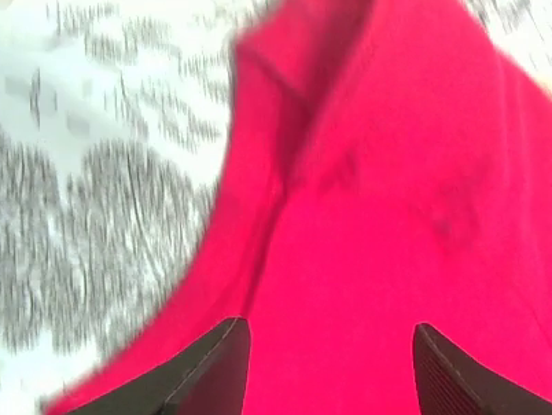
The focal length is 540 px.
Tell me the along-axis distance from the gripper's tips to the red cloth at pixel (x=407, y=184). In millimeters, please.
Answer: 76 millimeters.
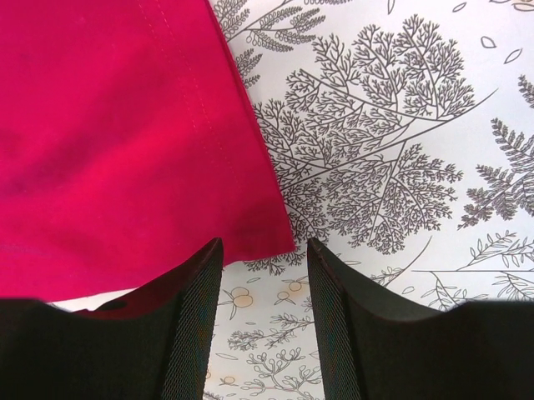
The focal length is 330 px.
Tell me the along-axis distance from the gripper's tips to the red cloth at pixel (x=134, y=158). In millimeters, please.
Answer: 24 millimeters.
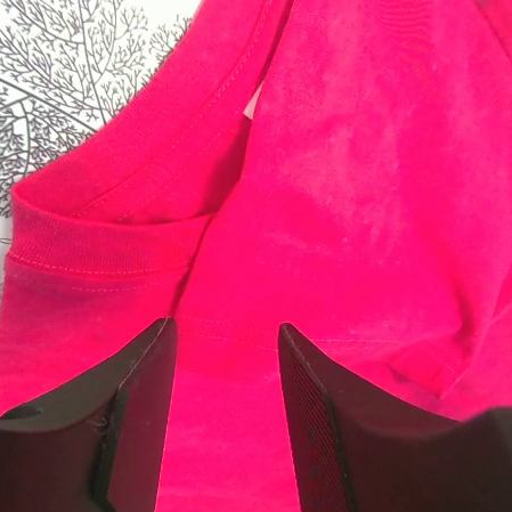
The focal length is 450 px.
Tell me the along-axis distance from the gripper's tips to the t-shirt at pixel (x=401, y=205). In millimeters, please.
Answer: 63 millimeters.
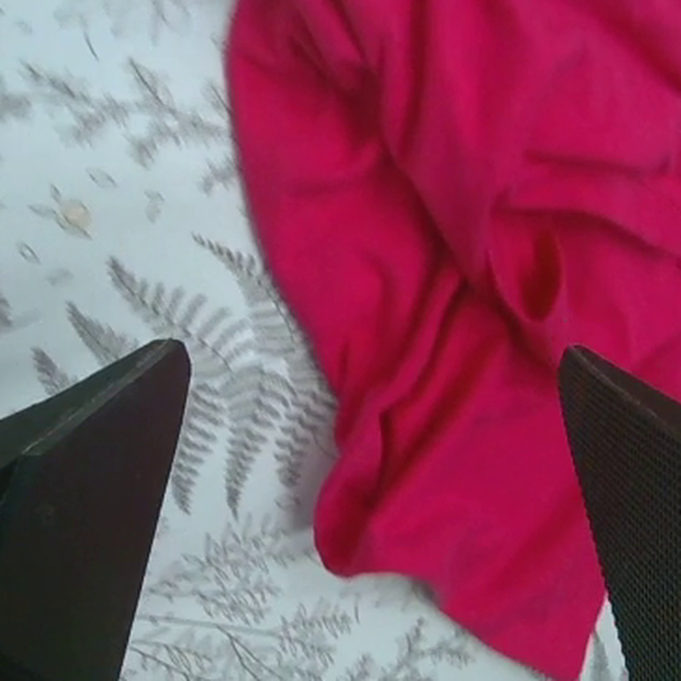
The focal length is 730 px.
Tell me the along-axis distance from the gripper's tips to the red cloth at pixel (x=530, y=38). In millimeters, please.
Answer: 129 millimeters.
